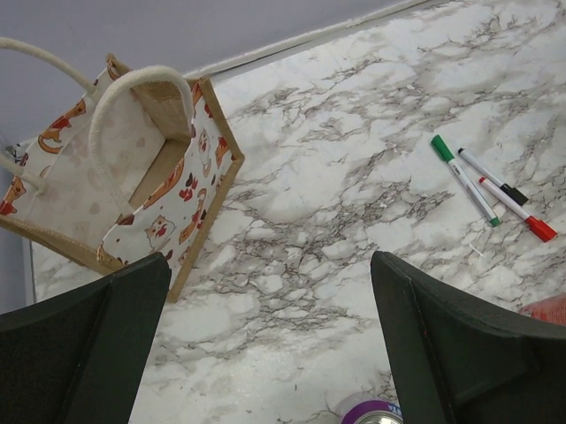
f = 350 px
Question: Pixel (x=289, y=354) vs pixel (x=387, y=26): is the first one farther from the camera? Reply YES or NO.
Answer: NO

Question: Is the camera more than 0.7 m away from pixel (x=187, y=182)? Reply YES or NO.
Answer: NO

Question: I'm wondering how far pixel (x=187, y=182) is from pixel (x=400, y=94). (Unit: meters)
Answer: approx. 0.350 m

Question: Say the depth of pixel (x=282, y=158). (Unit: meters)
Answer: approx. 0.490 m

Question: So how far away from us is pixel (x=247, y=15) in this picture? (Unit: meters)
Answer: approx. 0.534 m

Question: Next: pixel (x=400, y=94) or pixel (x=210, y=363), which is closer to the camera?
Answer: pixel (x=210, y=363)

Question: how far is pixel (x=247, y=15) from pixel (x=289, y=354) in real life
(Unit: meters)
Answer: approx. 0.493 m

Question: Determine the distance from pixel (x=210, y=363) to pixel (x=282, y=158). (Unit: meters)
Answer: approx. 0.279 m

